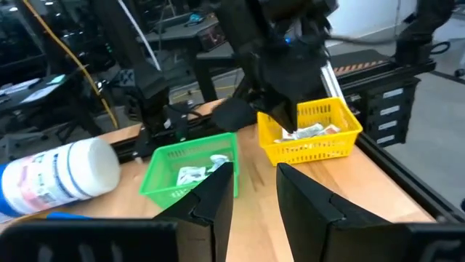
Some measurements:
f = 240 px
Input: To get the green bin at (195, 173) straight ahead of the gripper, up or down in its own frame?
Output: Down
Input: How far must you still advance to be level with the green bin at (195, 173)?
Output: Roughly 27.5 centimeters
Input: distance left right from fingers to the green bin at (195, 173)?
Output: Left 8.2 centimeters
